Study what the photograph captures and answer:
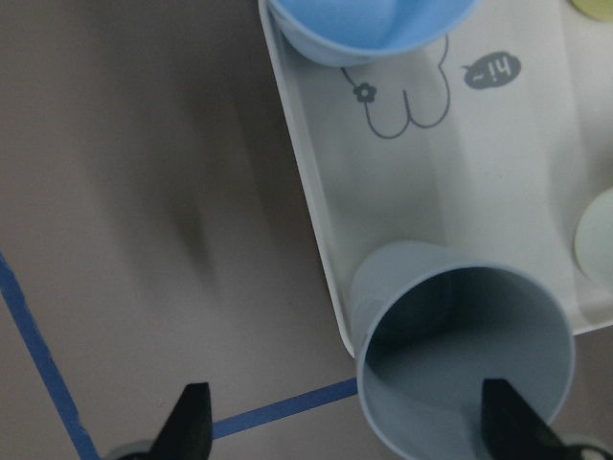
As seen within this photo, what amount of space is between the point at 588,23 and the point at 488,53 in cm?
5.1

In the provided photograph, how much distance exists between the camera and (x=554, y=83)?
0.716 ft

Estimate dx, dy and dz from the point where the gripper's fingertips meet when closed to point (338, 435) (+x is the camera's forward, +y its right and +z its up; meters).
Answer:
(0.087, 0.004, -0.056)

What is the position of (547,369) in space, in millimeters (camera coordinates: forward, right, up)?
(166, 89, -52)

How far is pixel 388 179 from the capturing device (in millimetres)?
221

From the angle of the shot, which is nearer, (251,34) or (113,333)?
(251,34)

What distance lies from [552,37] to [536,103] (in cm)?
3.1

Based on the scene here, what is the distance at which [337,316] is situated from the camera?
22.7 cm

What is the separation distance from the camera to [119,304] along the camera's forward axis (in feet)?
0.732

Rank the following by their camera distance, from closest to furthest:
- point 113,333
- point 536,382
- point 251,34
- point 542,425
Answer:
point 542,425 → point 536,382 → point 251,34 → point 113,333

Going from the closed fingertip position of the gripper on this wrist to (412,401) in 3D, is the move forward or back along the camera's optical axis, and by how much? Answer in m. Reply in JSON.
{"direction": "forward", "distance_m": 0.027}

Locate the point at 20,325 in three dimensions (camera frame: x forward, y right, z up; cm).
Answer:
(22.2, -14.5, -4.7)

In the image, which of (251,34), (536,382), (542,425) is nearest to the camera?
(542,425)

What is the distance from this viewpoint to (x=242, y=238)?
222mm

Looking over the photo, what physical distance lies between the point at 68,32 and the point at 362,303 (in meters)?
0.179

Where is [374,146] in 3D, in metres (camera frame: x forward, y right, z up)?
(0.218, 0.032, 0.042)

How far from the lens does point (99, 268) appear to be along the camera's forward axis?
219 millimetres

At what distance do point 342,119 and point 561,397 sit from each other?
0.146 m

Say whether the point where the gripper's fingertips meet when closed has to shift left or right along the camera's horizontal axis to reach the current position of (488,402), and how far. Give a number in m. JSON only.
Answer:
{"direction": "right", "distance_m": 0.044}

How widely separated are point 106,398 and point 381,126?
199 mm

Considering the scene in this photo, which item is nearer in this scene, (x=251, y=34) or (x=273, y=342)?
(x=251, y=34)

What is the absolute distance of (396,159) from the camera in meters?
0.220

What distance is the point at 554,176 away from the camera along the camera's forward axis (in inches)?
8.90

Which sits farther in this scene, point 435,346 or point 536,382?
point 435,346

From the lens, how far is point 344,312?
0.229m

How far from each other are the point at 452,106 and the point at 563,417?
18.9 cm

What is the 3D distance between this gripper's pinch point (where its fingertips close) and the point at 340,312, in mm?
68
